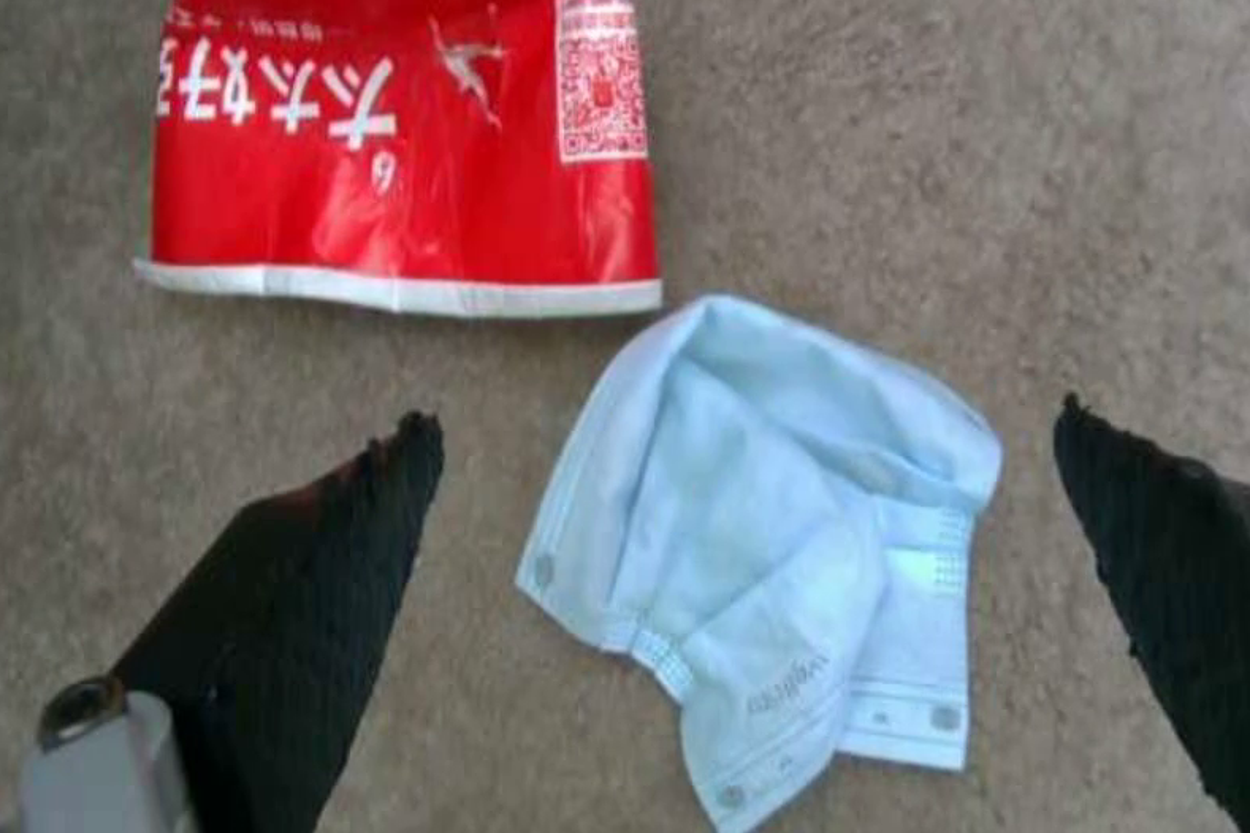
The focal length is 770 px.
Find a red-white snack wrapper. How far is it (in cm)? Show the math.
Location: (401, 135)
Edge pixels: (157, 95), (644, 95)
Apparent size = 644 − 157 = 487 px
Actual size ≈ 15.0 cm
Distance from the camera = focal length × actual size ÷ apparent size = 770 × 15.0 ÷ 487 = 23.7 cm
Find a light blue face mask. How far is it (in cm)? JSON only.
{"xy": [772, 547], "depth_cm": 20.2}
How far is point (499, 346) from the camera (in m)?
0.243
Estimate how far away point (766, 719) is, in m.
0.204
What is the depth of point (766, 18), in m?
0.260
